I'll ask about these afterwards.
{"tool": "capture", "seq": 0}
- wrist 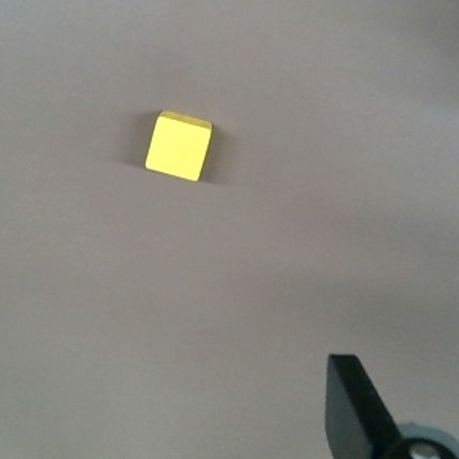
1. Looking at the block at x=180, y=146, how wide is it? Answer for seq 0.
5.5 centimeters
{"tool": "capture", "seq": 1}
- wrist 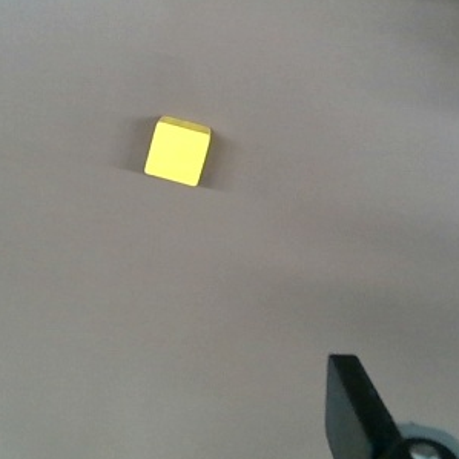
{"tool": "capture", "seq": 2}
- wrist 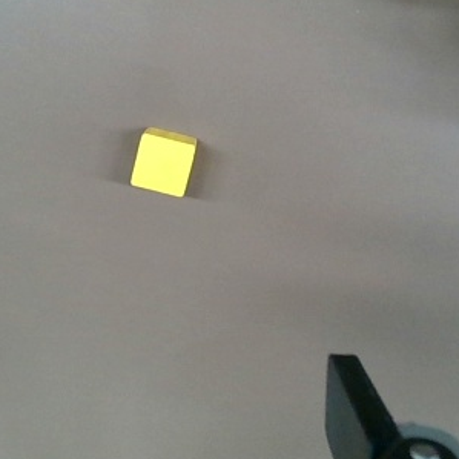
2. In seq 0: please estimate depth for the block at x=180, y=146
53.3 centimeters
